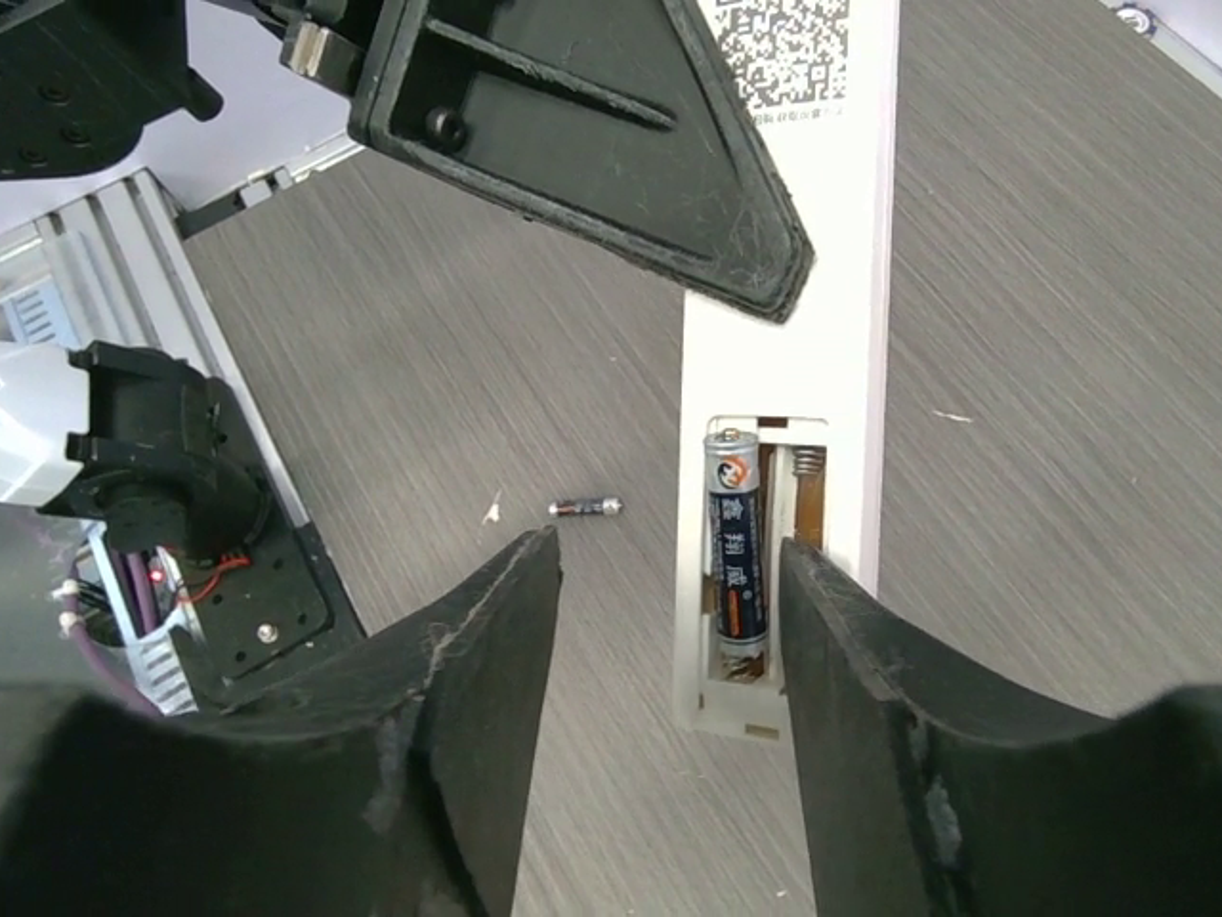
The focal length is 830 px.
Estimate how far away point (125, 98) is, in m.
0.213
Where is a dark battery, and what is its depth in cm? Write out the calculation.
Position in the image: (730, 447)
Opposite edges: (730, 430), (743, 672)
Size in pixels = √((743 - 730)² + (672 - 430)²) = 242 px
Real size ≈ 4.5 cm
Depth = focal length · real size / size in pixels = 830 · 4.5 / 242 = 15.4 cm
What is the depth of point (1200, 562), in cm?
47.5
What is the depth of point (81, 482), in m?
0.380
